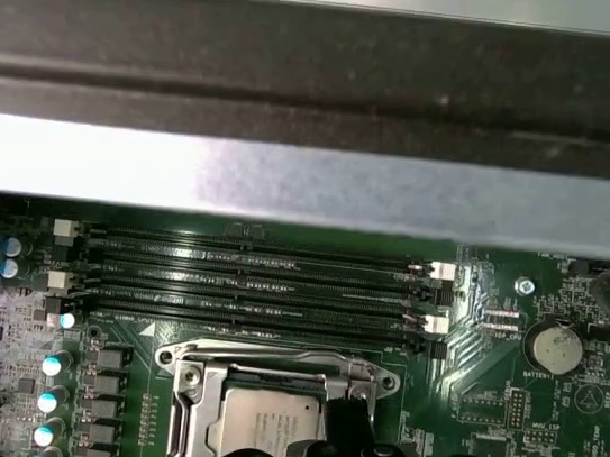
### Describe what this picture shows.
A green computer motherboard with a processor in a metal-framed socket, a row of long dark memory slots and a round coin battery, with a blurry metallic bar across the top of the view.

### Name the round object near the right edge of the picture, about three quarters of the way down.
It is a silver coin battery in a black holder.

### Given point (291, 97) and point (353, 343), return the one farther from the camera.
It would be point (353, 343).

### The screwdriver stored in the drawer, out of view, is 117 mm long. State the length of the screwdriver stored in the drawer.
117 mm

